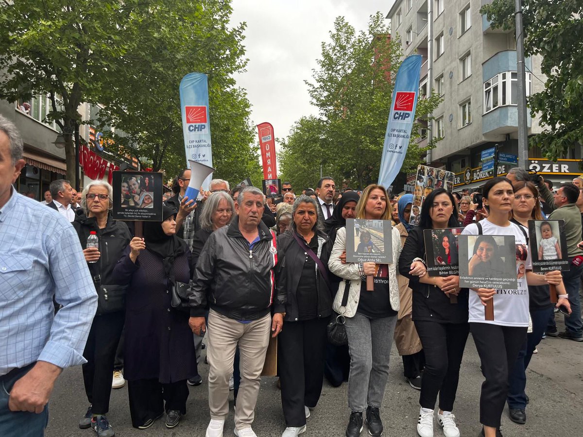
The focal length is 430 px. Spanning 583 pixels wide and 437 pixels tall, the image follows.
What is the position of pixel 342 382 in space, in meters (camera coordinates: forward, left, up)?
(5.00, -0.60, -1.91)

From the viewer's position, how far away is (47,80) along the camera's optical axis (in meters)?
12.8

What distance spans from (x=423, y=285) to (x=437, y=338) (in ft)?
1.48

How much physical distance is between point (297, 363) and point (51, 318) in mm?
2399

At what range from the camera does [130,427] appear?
3877mm

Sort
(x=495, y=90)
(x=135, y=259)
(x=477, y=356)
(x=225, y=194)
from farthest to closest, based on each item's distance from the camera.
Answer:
(x=495, y=90), (x=477, y=356), (x=225, y=194), (x=135, y=259)

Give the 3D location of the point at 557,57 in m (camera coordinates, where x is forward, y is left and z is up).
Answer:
(10.45, -6.48, 3.95)

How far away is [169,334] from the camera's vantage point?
3861 mm

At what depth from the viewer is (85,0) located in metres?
11.3

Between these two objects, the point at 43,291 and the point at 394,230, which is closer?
the point at 43,291

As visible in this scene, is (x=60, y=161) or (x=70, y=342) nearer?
(x=70, y=342)

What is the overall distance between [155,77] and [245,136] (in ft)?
61.8

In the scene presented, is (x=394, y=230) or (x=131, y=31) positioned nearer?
(x=394, y=230)

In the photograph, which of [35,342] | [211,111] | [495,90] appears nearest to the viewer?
[35,342]

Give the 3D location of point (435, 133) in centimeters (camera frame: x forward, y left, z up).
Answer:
(3061, -1030, 606)

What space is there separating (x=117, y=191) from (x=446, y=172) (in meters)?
4.91

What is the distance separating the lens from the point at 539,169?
21.7 metres

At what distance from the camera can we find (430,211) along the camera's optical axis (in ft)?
12.7

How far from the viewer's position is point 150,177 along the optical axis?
3.64m

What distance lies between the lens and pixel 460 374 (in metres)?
5.18

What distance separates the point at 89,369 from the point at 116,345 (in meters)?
0.42

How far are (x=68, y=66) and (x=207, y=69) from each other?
15.9 ft

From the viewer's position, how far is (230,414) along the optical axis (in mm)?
4121
